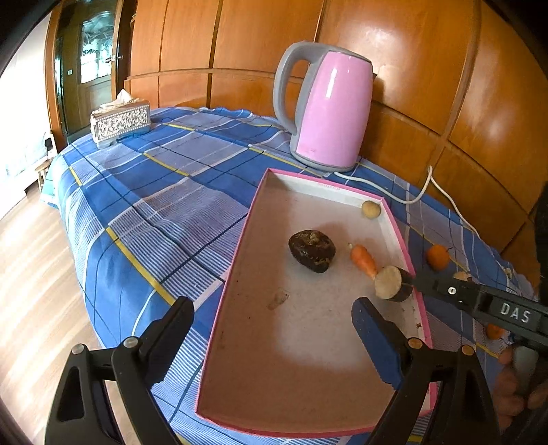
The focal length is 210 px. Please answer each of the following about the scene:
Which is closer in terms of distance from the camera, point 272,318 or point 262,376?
point 262,376

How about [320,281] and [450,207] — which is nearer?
[320,281]

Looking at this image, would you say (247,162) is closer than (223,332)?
No

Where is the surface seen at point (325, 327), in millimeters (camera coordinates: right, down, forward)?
(47, 79, 170)

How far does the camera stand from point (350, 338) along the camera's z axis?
0.164m

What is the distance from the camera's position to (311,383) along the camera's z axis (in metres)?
0.134

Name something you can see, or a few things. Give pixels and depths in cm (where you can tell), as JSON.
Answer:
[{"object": "carrot", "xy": [363, 260], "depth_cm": 21.4}, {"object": "pink-rimmed tray", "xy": [240, 236]}, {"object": "tissue box", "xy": [120, 120], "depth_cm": 36.9}, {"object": "pink kettle", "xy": [329, 113], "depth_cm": 31.0}, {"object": "small tan ball", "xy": [371, 209], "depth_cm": 28.8}, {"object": "dark lumpy fruit", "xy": [312, 251], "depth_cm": 20.0}]

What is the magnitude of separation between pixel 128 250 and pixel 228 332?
5.65 inches

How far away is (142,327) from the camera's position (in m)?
0.150

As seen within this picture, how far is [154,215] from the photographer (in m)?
0.235

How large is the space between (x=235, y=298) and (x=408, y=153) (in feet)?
1.726

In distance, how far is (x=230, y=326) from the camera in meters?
0.159

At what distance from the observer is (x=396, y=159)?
0.450 m

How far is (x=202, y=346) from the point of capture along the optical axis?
14.7cm

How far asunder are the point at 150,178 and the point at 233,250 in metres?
0.212

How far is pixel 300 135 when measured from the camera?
0.362 m

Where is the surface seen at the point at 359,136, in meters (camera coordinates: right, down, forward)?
(0.167, -0.195, 0.347)

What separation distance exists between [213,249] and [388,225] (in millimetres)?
233
